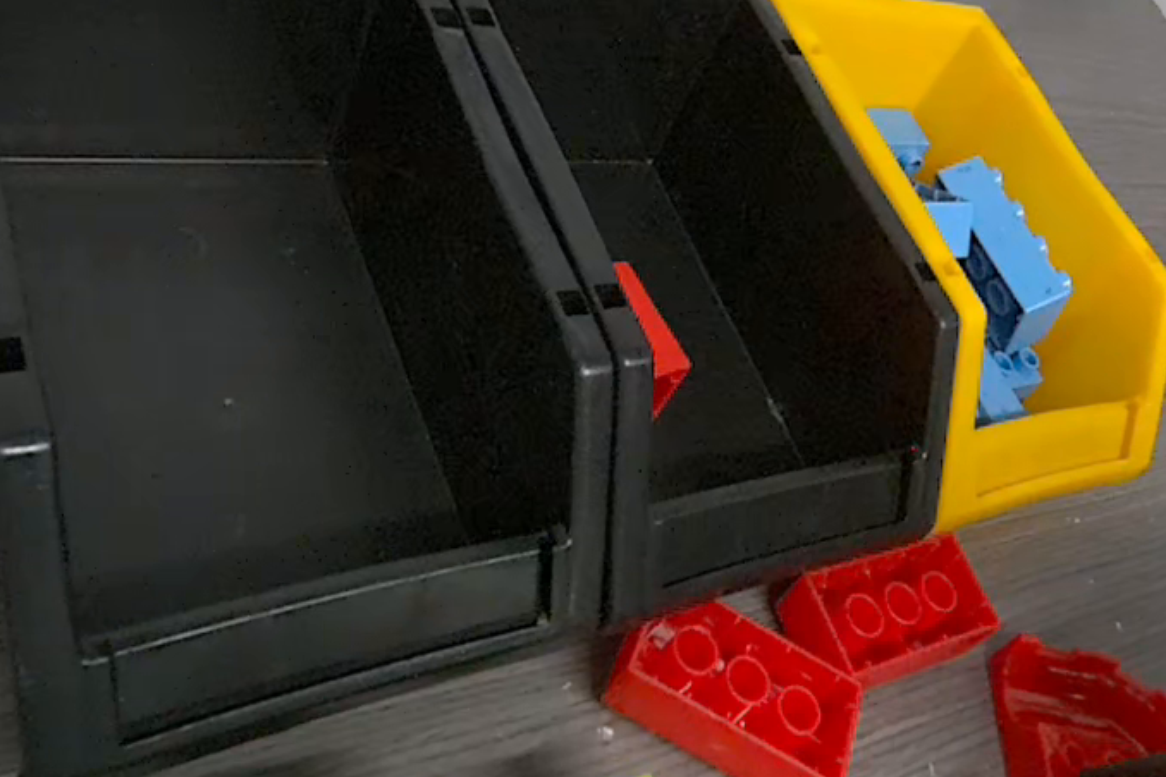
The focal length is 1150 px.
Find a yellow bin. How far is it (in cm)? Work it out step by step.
Position in the image: (898, 55)
Opposite edges: (928, 1), (1082, 488)
Span in the image = √((1082 - 928)² + (488 - 1)²) = 511 px
Actual span ≈ 18.7 cm
Distance from the camera = focal length × actual span / span in the image = 1150 × 18.7 / 511 = 42.1 cm
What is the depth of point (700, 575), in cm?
29.7
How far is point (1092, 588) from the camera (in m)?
0.43
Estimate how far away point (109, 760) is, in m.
0.20
